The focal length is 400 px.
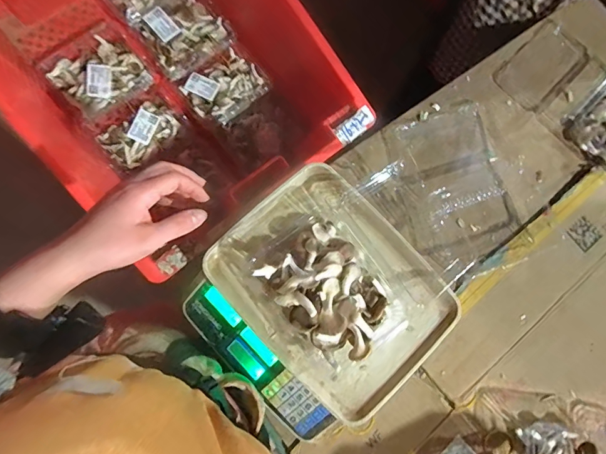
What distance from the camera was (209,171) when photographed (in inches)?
34.07

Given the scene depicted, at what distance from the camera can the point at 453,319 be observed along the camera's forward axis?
0.493 meters

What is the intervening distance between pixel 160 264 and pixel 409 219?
0.371 meters

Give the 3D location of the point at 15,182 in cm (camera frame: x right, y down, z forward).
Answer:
(-104.0, -16.2, 157.1)

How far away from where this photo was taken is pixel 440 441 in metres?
0.546

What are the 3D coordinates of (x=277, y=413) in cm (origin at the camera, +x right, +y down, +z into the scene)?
(-3.2, 24.9, 53.9)

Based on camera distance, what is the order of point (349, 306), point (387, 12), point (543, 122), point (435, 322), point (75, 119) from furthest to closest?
point (387, 12), point (75, 119), point (543, 122), point (435, 322), point (349, 306)

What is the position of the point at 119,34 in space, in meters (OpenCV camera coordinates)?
(-0.365, -0.387, 0.846)

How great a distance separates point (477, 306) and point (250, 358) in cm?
34.1

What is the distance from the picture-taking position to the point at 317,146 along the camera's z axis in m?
0.630

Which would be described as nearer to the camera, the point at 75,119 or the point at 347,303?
the point at 347,303

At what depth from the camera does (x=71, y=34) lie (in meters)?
0.852

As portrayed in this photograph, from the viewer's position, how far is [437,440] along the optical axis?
546 mm

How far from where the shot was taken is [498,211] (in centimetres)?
61.0

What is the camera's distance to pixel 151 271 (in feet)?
1.868

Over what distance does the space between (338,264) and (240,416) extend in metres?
0.211

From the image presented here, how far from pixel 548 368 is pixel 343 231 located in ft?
1.234

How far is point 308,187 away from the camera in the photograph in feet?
1.767

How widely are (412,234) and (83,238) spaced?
0.438 m

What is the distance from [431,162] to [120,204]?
46.3 centimetres

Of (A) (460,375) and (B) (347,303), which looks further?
(A) (460,375)

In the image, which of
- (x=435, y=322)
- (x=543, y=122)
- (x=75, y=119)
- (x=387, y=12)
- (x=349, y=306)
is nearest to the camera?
(x=349, y=306)

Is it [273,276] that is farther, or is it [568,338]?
[568,338]
